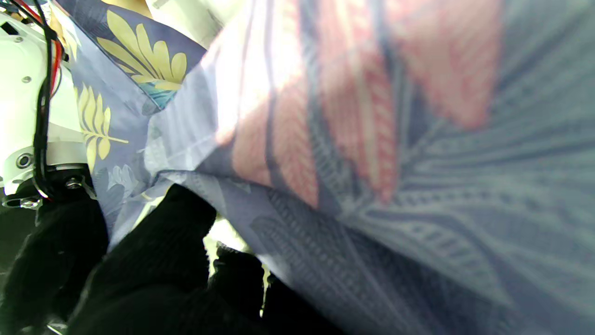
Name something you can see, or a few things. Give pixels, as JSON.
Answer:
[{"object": "pillowcase", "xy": [372, 139]}]

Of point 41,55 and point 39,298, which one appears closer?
point 39,298

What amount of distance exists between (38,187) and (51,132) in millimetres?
45

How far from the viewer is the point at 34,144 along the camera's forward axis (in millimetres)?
189

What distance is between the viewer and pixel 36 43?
20.7cm

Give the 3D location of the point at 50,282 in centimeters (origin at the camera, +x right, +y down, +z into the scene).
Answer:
(-14.0, 6.0, 14.5)

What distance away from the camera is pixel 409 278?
0.203ft

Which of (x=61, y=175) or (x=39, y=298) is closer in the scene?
(x=39, y=298)

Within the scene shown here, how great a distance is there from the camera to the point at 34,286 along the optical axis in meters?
0.138

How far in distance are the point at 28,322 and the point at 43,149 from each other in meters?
0.123

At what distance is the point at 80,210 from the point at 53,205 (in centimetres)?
2.6

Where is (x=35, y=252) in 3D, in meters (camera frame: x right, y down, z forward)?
(-0.150, 0.044, 0.146)

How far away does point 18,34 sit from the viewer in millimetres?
205

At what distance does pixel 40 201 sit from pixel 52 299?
0.085 m

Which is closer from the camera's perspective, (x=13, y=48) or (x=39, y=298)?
(x=39, y=298)

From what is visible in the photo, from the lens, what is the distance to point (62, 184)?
7.60 inches

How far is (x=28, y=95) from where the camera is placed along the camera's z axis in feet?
0.640

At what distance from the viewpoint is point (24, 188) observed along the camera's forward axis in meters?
0.188
